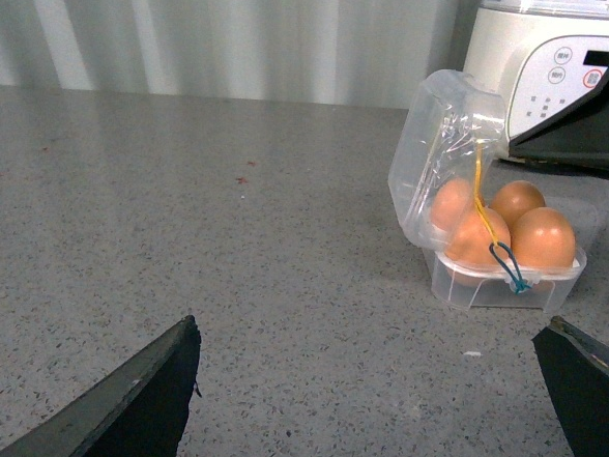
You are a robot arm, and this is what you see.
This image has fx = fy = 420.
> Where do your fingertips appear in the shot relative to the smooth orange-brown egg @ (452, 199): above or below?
In the shot, the fingertips are below the smooth orange-brown egg @ (452, 199).
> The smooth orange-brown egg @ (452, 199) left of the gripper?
no
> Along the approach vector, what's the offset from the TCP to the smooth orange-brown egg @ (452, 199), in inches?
5.8 inches from the fingertips.
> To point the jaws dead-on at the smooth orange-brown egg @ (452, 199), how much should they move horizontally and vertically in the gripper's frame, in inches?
You'd move 2.5 inches to the right and 1.2 inches down.
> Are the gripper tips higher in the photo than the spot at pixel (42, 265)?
No.
